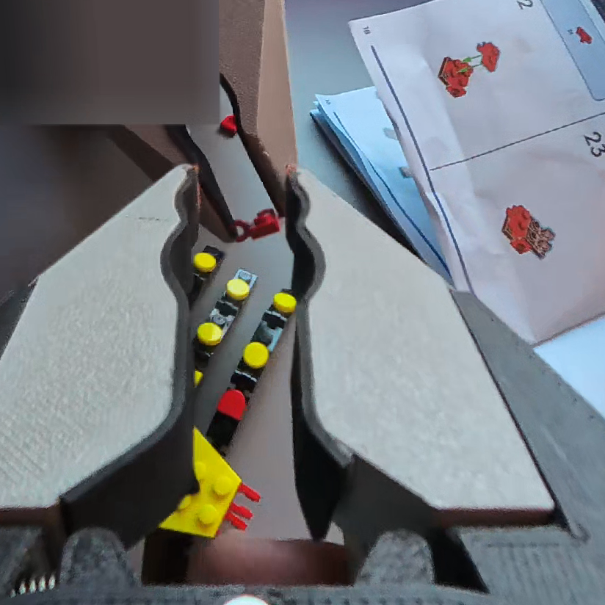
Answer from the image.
What's the distance from my viewpoint to the spot at (68,229), in inches? Return JSON. Answer: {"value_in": 8.8}
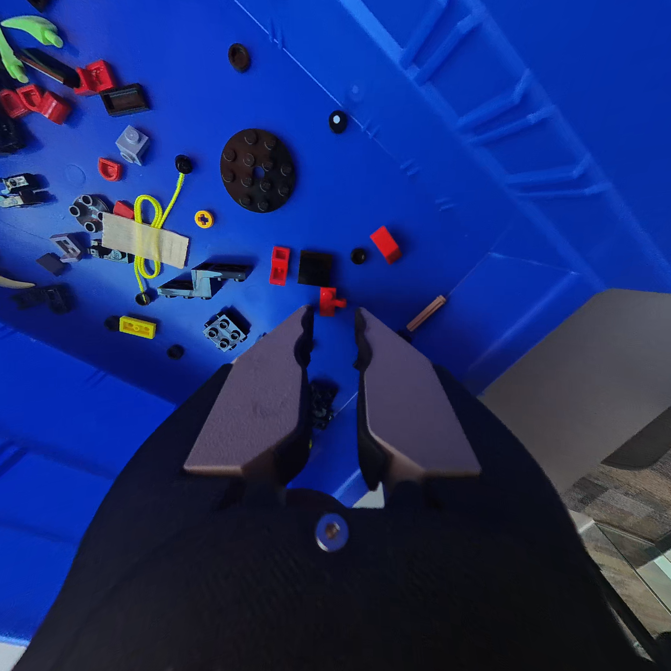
What's the distance from my viewpoint to the spot at (521,104), in inches? Return JSON. Answer: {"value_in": 2.5}
